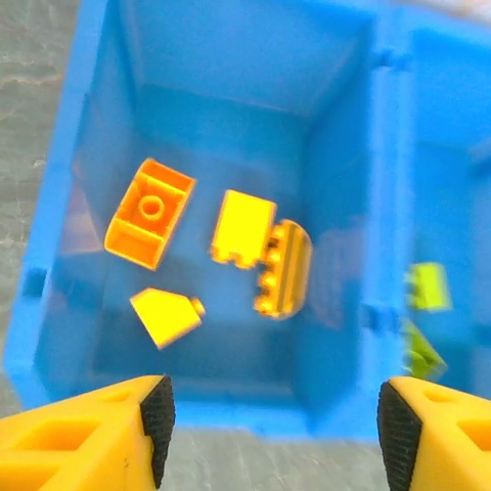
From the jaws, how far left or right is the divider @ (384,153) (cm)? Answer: right: 5.3 centimetres
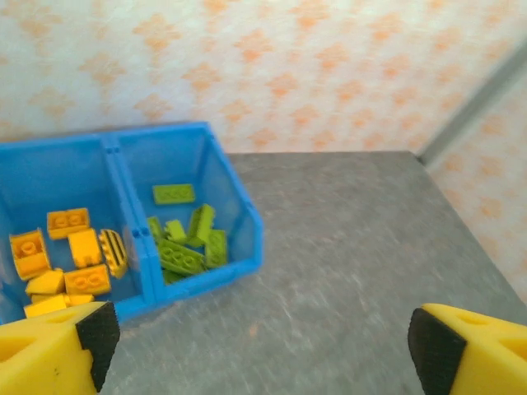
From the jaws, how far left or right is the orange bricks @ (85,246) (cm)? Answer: left: 23.6 centimetres
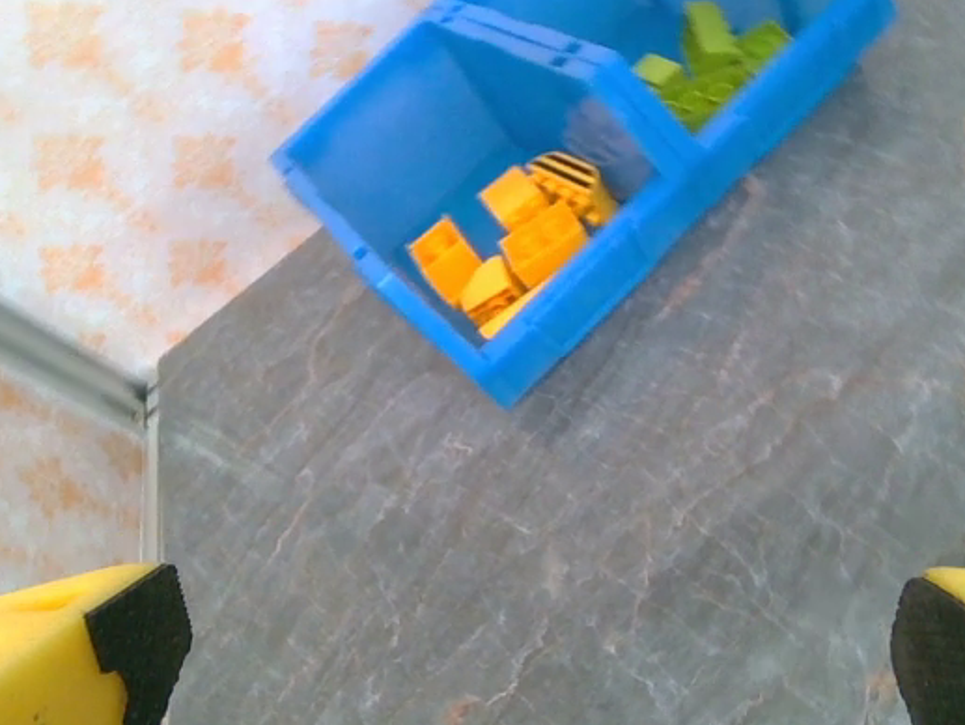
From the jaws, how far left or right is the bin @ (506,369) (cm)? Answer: left: 1.8 centimetres
